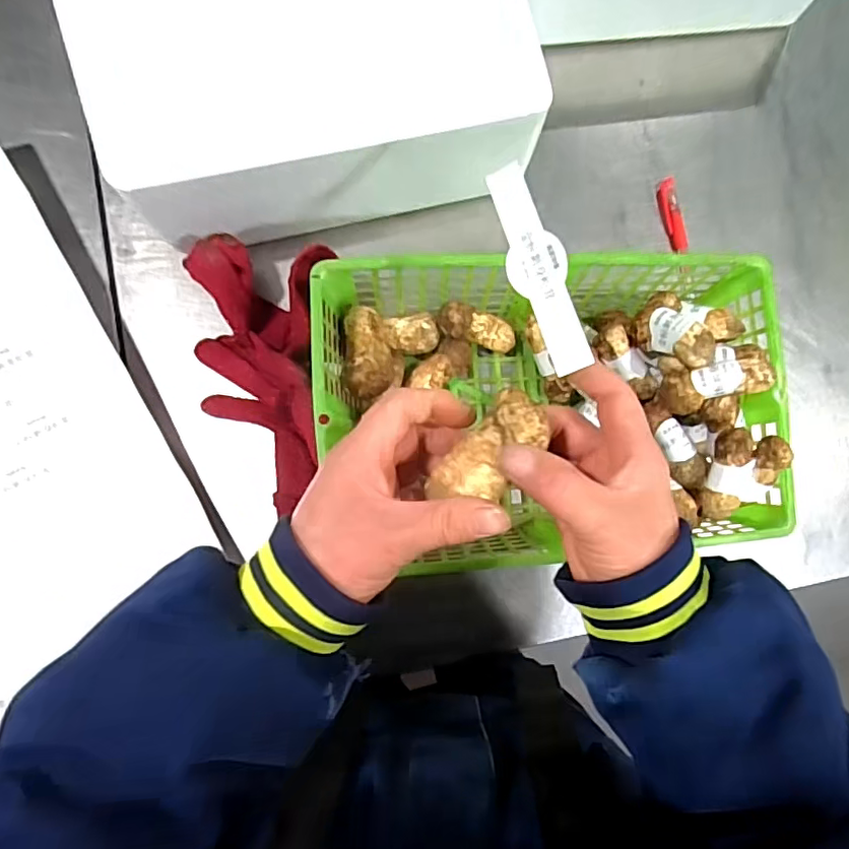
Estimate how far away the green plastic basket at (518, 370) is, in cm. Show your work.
Edge pixels: (314, 418), (791, 418)
Physical size: about 38.1 cm
Size in pixels = 791 - 314 = 477 px
Focal length: about 570 px
Distance = focal length * physical size / size in pixels = 570 * 38.1 / 477 = 45.5 cm
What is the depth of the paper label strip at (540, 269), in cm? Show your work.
Edge pixels: (508, 165), (568, 375)
Physical size: about 11.8 cm
Size in pixels = sqrt((568 - 508)^2 + (375 - 165)^2) = 218 px
Distance = focal length * physical size / size in pixels = 570 * 11.8 / 218 = 30.9 cm
